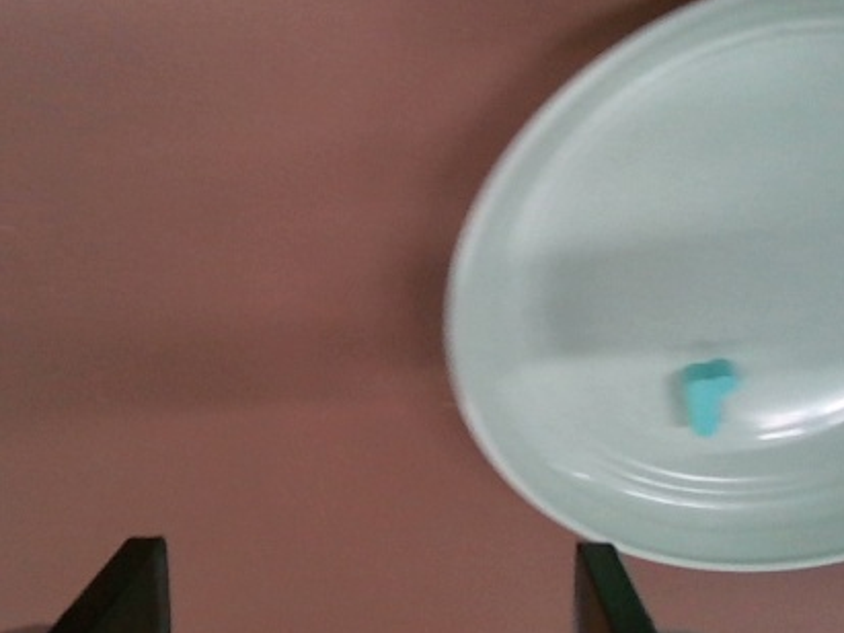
Operator: Before grasping the plate at (810,188), what lateral and vertical alignment move is needed?
Robot: right by 118 mm, then up by 78 mm
Operator: How far past the fingertips, in the pointing direction, is the plate at (810,188)?
Robot: 67 mm
